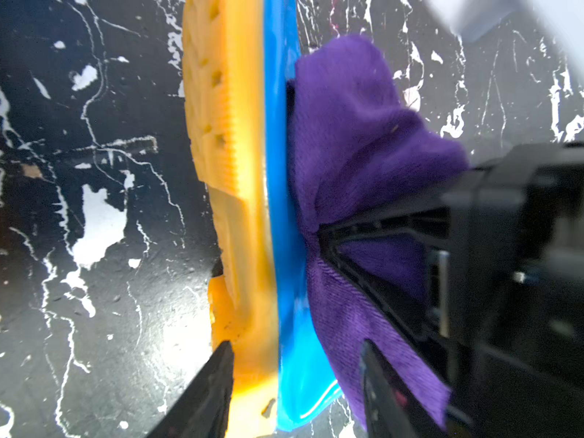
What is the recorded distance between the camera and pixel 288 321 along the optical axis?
10.6 centimetres

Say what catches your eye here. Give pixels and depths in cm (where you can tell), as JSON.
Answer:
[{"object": "cloth", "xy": [352, 133]}, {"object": "ribbed orange sole", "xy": [221, 152], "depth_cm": 8.3}]

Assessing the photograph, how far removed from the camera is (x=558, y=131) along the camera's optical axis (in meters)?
0.207

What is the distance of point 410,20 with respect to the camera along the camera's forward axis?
0.545ft

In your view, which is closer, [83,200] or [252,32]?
[252,32]

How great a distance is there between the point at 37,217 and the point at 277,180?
136 millimetres

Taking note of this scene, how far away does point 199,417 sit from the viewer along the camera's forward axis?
6.4 centimetres

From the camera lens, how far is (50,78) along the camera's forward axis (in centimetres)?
12.6

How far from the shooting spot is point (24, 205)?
0.427 ft

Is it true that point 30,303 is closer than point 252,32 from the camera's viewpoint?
No

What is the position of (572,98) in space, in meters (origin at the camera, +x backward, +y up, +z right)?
(-0.206, 0.099, 0.246)

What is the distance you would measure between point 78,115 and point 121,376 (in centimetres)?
14.1

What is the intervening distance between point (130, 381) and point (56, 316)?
0.178 feet

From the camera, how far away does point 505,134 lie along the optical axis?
0.638 ft

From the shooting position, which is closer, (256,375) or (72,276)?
(256,375)

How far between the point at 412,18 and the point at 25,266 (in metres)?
0.276

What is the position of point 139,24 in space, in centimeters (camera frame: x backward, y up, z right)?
(-13.2, 9.9, -8.2)

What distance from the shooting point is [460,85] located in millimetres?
180
